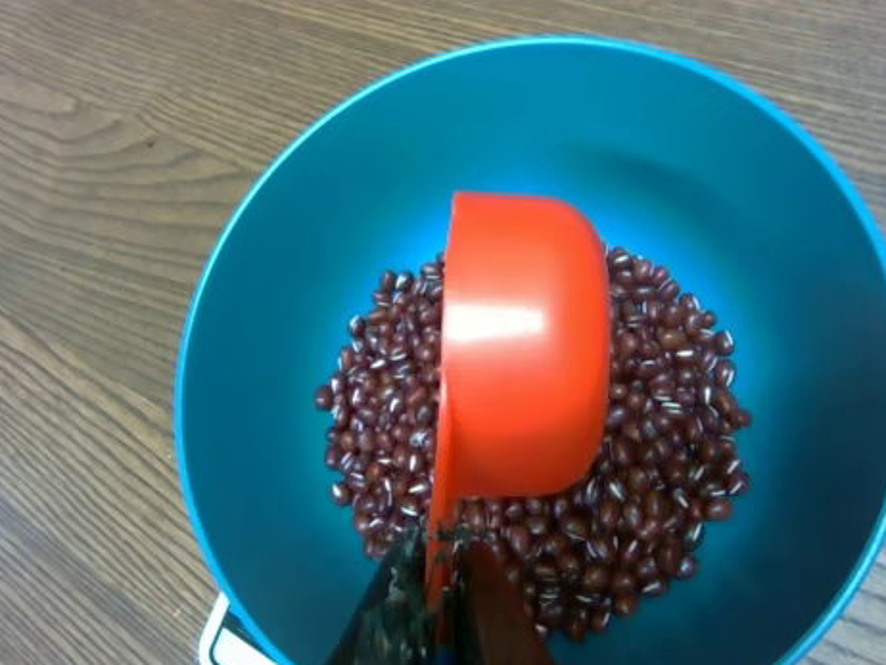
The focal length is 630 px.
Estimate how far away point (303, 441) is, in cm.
19.2
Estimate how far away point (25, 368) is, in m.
0.308
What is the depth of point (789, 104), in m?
0.248
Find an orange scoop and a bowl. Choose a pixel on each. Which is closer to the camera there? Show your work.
Orange scoop: at (528, 319), depth ~ 10.1 cm
Bowl: at (601, 123), depth ~ 17.4 cm
Compare the depths: 10.1 < 17.4
Answer: orange scoop
